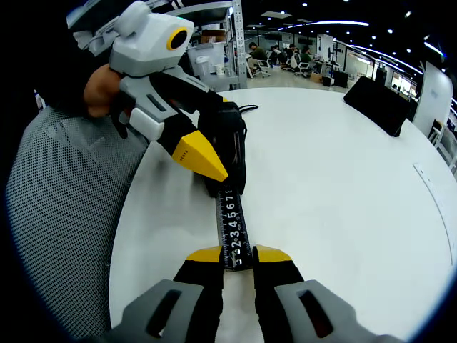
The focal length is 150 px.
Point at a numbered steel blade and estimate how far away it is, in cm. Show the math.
Position in the image: (229, 210)
Edges: (218, 230), (244, 225)
Span in pixels = √((244 - 218)² + (230 - 225)²) = 26 px
Real span ≈ 2.3 cm
Depth = focal length × real span / span in pixels = 150 × 2.3 / 26 = 13.3 cm
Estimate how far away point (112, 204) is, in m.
0.171
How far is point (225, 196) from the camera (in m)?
0.149
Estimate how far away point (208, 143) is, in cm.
12.3
